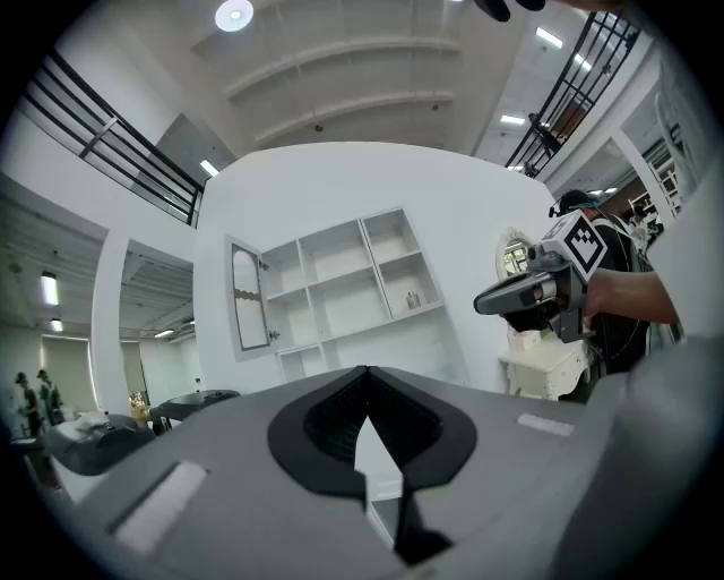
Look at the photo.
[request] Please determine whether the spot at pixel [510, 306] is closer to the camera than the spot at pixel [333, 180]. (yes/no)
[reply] Yes.
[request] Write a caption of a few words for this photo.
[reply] Gripper facing a white wall cabinet
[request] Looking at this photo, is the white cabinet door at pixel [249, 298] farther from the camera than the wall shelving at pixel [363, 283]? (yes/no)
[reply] No.
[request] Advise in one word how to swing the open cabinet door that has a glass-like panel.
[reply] Gently
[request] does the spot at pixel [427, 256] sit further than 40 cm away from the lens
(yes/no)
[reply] Yes.
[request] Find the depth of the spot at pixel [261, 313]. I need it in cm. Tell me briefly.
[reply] About 86.6 cm from the camera.
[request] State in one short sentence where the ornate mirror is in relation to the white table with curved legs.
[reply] The ornate mirror is above the white table with curved legs.
